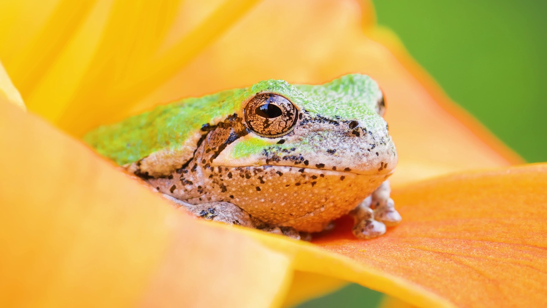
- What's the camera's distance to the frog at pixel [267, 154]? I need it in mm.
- Close to 83 mm.
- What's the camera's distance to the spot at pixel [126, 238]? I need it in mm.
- Close to 60 mm.
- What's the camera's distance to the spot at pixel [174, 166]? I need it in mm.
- Close to 89 mm.
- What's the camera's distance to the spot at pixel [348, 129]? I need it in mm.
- Close to 83 mm.
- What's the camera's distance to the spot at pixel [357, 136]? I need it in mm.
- Close to 83 mm.
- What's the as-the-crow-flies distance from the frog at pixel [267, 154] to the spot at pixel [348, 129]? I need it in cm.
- That's roughly 0.8 cm.
